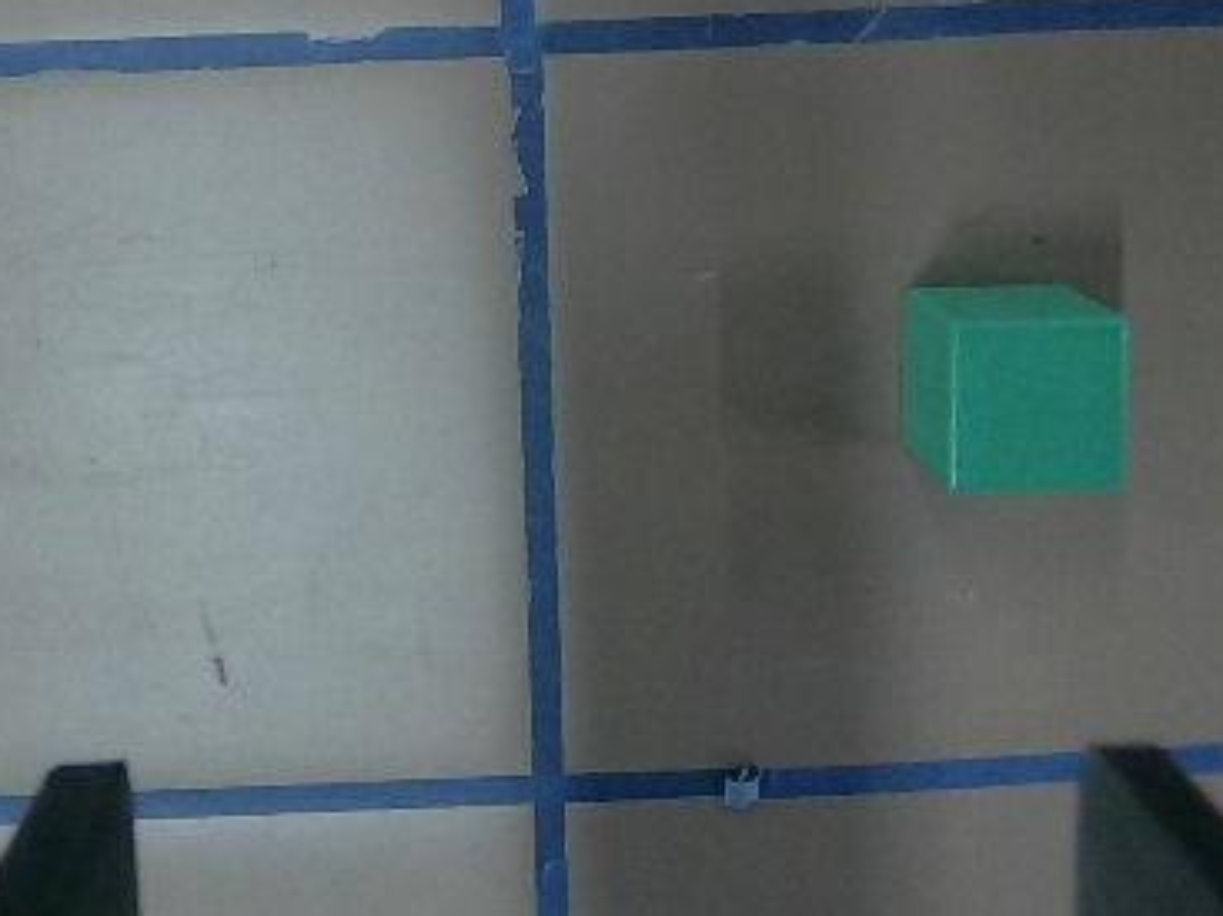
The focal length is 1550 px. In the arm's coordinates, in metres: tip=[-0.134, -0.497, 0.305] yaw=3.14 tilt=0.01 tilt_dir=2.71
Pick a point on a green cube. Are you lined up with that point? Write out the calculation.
Green cube: at (1017, 376)
Going straight down, the gripper lands at: (515, 303)
Offset right in the image: about 0.136 m
Offset up in the image: about -0.016 m
Image right, in the arm's axes = (cos(yaw), sin(yaw)) = (cos(3.14), sin(3.14)) = (-1.000, 0.002)
Image up, in the arm's axes = (-sin(yaw), cos(yaw)) = (-0.002, -1.000)
Move = offset right * image right + offset up * image up = 0.136 * (-1.000, 0.002) + (-0.016) * (-0.002, -1.000) = (-0.136, 0.016) m
New position = tip + move = (-0.134, -0.497) + (-0.136, 0.016) = (-0.270, -0.481) m
Distance to move = sqrt((-0.136)^2 + 0.016^2) = 0.137 m
Lined up (within 0.02 m)? 0.137 >= 0.02, so no
